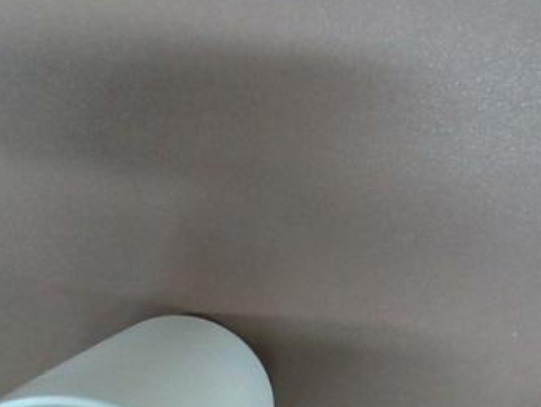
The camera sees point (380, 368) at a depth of 19 centimetres.
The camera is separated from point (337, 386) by 19 centimetres.
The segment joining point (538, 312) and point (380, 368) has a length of 5 centimetres.
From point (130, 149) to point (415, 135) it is 8 centimetres.
